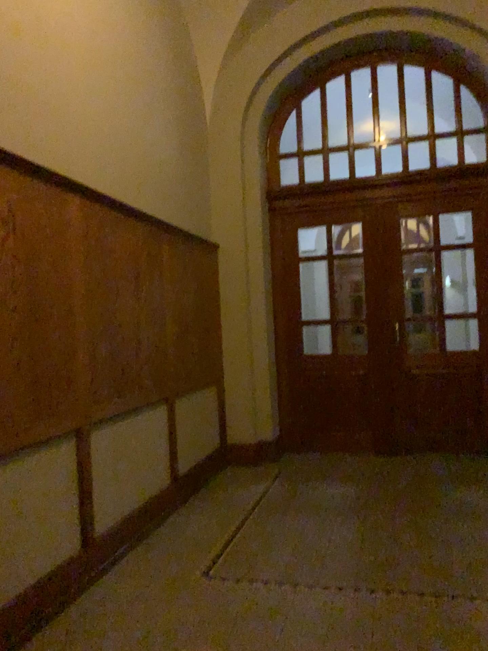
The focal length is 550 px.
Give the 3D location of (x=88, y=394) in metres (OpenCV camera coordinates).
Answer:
(-0.89, 0.44, 3.15)

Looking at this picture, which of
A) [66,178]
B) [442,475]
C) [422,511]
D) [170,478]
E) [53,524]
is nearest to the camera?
[53,524]

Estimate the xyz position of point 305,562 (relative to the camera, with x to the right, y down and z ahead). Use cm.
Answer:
(36, 143, 321)

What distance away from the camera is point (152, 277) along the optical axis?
4.06m

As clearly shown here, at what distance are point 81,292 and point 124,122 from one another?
143cm

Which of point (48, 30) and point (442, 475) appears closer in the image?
point (48, 30)

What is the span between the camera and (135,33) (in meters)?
4.14

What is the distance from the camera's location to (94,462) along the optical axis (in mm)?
3207

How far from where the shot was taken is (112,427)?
11.2ft

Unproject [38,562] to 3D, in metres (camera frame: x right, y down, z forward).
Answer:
(-1.01, 1.20, 2.68)

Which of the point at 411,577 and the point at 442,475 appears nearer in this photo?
the point at 411,577

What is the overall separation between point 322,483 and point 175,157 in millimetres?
3129

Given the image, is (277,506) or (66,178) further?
(277,506)

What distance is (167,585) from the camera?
2.99m

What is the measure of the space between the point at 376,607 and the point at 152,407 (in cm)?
202

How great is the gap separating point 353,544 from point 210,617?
3.83ft

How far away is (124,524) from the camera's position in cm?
352

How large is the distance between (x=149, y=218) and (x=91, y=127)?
856mm

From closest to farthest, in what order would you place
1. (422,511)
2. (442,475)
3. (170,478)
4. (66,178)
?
(66,178), (422,511), (170,478), (442,475)

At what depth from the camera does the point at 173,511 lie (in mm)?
4176

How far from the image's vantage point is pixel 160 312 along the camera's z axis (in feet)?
13.6

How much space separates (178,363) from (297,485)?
1495mm

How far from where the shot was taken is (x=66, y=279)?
2.97 m
